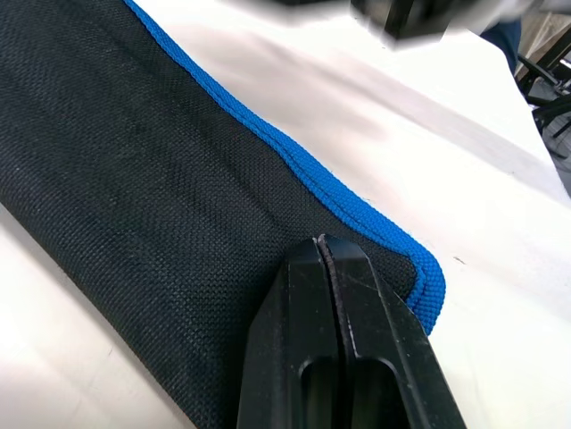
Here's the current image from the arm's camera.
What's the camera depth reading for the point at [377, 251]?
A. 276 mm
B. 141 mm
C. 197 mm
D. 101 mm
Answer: D
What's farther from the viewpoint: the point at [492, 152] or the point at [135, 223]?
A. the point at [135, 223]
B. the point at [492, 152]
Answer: B
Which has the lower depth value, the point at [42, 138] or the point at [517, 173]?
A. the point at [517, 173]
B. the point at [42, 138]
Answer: B
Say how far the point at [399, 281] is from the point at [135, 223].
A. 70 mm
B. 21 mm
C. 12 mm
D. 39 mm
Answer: A
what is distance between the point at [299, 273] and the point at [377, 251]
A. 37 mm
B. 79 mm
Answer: A
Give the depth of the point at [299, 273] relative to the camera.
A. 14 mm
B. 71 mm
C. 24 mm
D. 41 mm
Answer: B
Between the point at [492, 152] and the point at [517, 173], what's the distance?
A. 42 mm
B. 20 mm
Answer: B
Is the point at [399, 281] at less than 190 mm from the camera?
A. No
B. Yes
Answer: B
